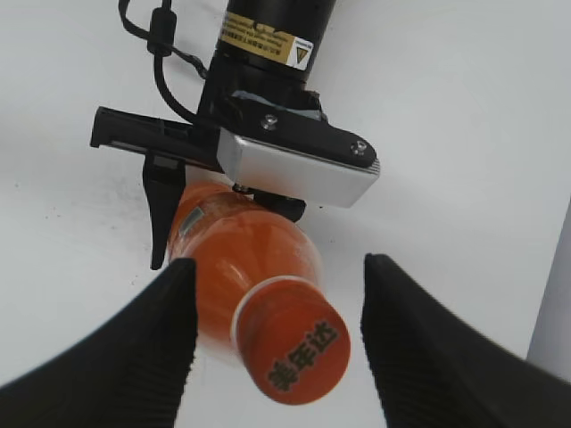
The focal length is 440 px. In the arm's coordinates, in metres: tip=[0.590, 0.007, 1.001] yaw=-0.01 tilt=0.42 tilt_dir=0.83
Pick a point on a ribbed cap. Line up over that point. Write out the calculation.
Ribbed cap: at (293, 342)
Spot straight below the gripper: (283, 290)
Gap right in the picture ≈ -0.001 m
Gap up in the picture ≈ -0.010 m
Picture right, in the arm's axes = (cos(yaw), sin(yaw)) = (cos(-0.01), sin(-0.01)) = (1.000, -0.010)
Picture up, in the arm's axes = (-sin(yaw), cos(yaw)) = (0.010, 1.000)
Move = gap right * picture right + gap up * picture up = -0.001 * (1.000, -0.010) + (-0.010) * (0.010, 1.000) = (-0.001, -0.010) m
Target = tip + move = (0.590, 0.007) + (-0.001, -0.010) = (0.589, -0.003) m
Length of the move = sqrt((-0.001)^2 + (-0.010)^2) = 0.010 m
Already lined up (within 0.02 m)? 0.010 < 0.02, so yes
